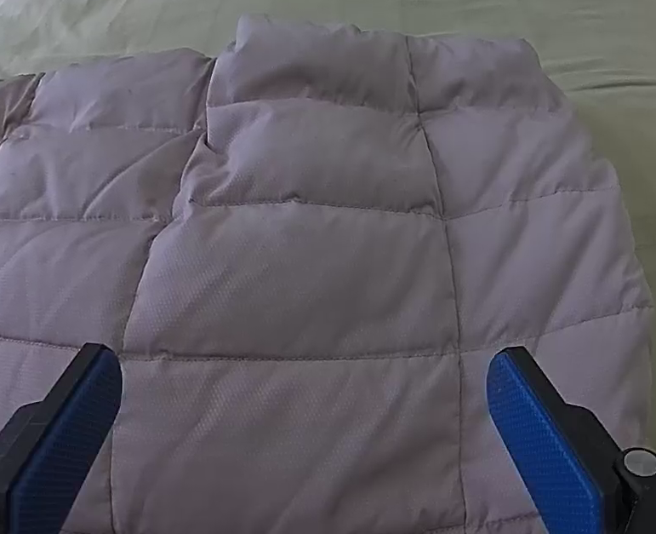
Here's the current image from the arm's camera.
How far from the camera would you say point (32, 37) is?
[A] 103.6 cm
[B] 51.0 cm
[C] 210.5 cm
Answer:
[B]
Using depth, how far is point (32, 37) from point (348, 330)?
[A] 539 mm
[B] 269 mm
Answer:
[A]
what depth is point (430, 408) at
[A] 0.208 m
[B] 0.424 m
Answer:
[A]
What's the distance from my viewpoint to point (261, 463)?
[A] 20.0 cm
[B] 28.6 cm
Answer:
[A]
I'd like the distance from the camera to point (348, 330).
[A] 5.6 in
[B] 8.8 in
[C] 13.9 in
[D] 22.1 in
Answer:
[B]
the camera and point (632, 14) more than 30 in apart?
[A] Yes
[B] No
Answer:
[B]
